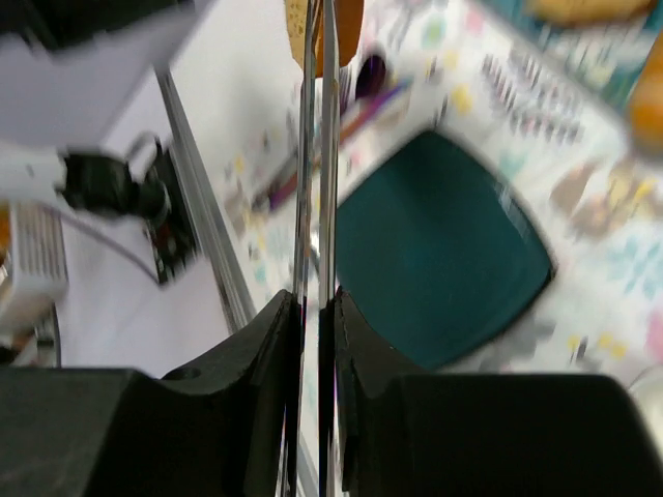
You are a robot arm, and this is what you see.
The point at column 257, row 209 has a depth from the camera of 51 centimeters.
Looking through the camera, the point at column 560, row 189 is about 30 centimeters away.
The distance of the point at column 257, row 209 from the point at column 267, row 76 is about 19 centimeters.
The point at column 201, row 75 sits 65 centimeters from the camera.
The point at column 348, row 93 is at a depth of 44 centimeters.
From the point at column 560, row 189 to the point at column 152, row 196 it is 53 centimeters.
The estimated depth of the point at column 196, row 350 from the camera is 54 centimeters.
